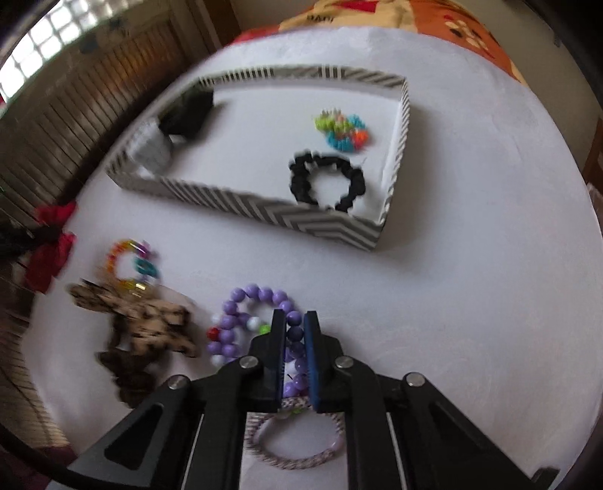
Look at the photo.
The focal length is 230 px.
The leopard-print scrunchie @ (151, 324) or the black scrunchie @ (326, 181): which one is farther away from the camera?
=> The black scrunchie.
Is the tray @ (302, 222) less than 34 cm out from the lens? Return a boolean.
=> True
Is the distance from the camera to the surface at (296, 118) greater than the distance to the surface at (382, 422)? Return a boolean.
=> True
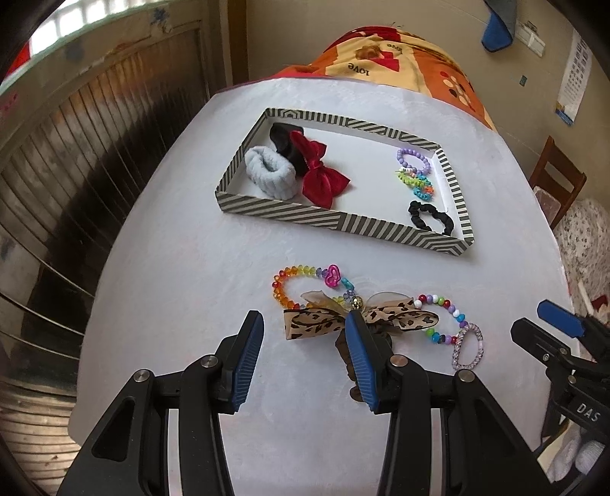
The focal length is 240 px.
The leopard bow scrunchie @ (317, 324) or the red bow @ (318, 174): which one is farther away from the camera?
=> The red bow.
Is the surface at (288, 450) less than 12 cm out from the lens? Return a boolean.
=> False
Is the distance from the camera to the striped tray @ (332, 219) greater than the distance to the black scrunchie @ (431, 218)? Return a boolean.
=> False
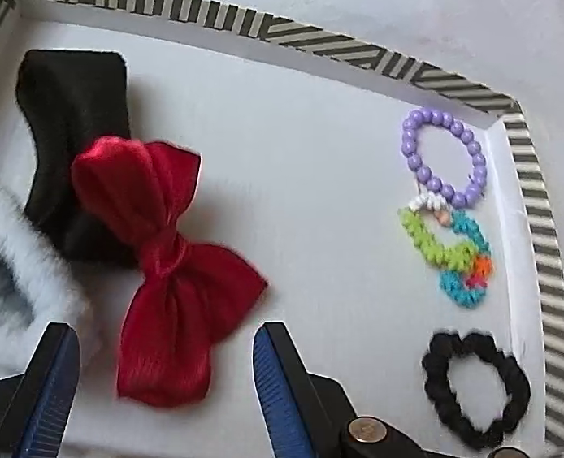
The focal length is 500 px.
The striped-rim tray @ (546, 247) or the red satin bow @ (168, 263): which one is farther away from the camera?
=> The striped-rim tray.
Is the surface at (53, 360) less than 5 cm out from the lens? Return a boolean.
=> False
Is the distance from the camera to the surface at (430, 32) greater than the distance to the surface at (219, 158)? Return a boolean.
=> True
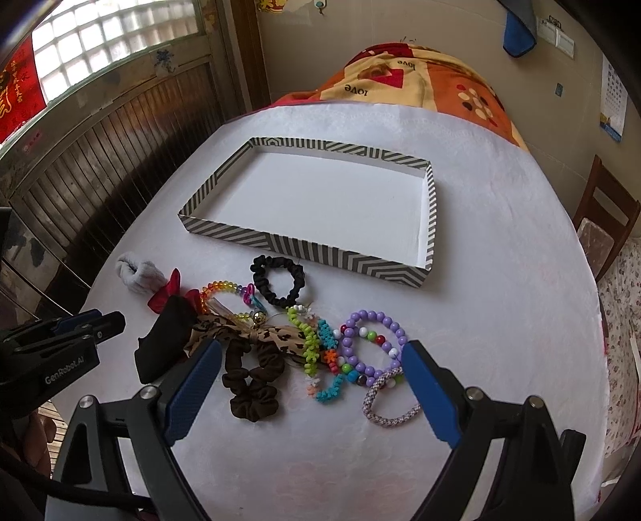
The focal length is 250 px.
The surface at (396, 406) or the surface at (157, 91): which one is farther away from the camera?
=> The surface at (157, 91).
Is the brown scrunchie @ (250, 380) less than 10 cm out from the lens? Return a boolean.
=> False
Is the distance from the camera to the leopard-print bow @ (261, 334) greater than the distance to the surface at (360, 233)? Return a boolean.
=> False
